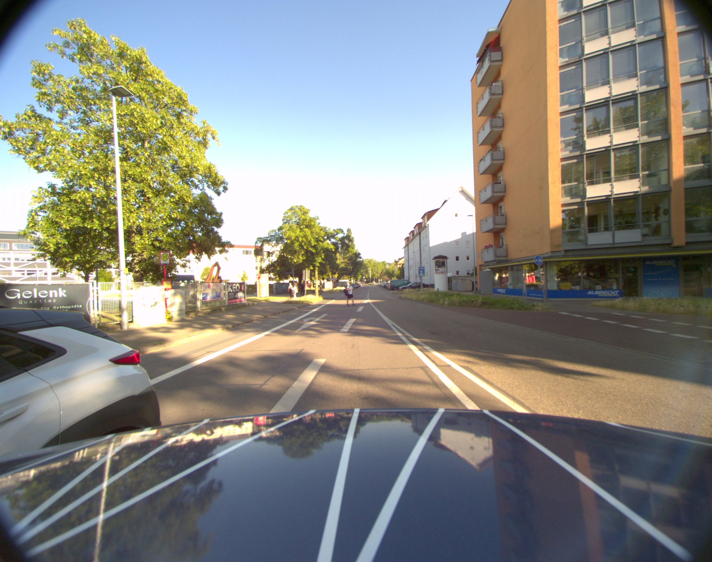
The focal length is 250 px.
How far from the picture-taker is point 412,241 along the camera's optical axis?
214 ft

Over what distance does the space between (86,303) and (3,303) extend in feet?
5.53

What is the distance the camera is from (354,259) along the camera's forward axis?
2491 inches

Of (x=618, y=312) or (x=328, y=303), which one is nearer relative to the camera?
(x=618, y=312)

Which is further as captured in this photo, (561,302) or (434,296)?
(434,296)

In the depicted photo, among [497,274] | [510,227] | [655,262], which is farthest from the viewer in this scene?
[497,274]

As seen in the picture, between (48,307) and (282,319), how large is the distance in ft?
25.7

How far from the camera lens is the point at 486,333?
8.30 m

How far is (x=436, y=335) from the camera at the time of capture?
26.1 ft

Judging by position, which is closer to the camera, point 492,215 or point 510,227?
point 510,227

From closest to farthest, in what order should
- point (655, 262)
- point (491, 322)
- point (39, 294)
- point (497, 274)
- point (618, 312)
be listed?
1. point (39, 294)
2. point (491, 322)
3. point (618, 312)
4. point (655, 262)
5. point (497, 274)

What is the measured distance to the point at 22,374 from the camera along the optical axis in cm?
134

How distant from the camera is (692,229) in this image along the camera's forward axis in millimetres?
13261

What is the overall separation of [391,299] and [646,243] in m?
16.7

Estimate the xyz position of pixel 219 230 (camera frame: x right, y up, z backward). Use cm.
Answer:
(-774, 300, -1407)

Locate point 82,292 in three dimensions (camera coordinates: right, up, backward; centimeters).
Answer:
(-892, -29, -811)

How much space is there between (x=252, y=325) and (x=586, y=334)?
12377mm

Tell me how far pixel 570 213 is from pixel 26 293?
987 inches

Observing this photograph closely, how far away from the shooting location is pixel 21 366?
1356mm

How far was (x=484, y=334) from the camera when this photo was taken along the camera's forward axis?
8144 mm

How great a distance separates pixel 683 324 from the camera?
8.66m

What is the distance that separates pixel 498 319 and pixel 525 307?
3.06 m

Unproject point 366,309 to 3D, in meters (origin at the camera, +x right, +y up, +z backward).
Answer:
(0.61, -1.63, -16.04)
